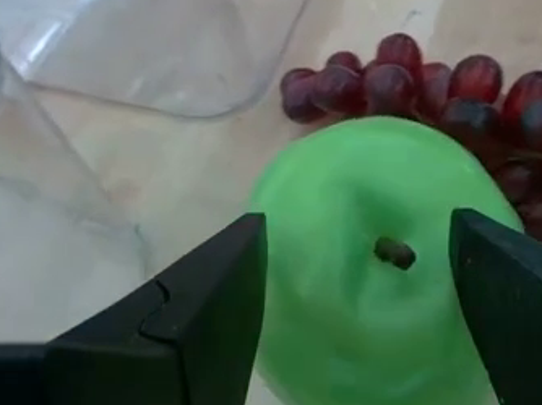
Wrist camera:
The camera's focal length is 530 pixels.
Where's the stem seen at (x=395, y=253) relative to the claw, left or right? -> That's right.
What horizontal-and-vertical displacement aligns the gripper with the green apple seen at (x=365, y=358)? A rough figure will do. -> 0 cm right and 3 cm down, roughly.
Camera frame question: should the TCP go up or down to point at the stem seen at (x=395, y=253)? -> Go down.
